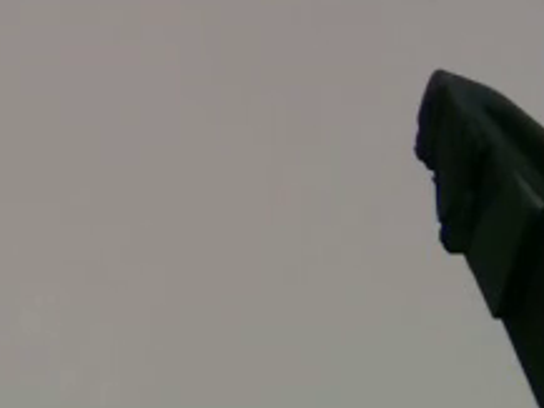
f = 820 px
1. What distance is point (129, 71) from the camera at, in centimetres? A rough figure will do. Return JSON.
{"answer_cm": 43}
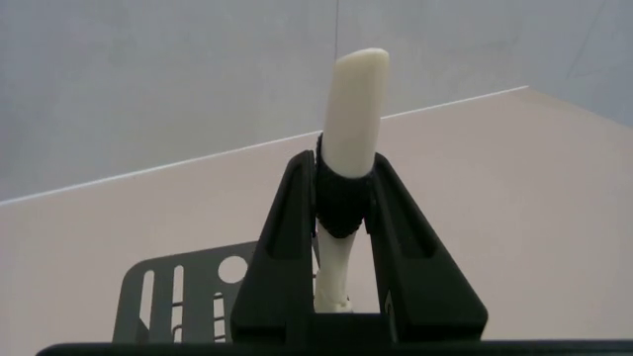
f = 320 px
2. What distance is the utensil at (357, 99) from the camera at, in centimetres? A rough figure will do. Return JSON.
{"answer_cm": 8}
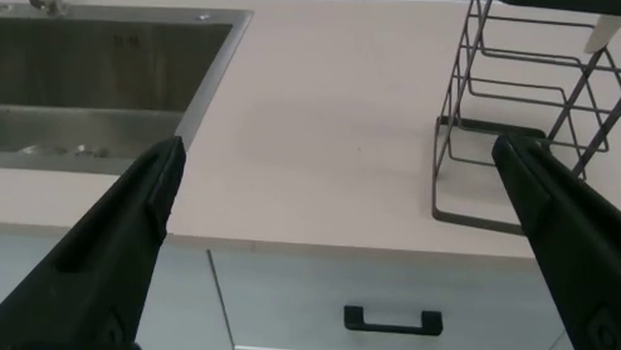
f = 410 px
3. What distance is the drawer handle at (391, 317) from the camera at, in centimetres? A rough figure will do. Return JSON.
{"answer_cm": 41}
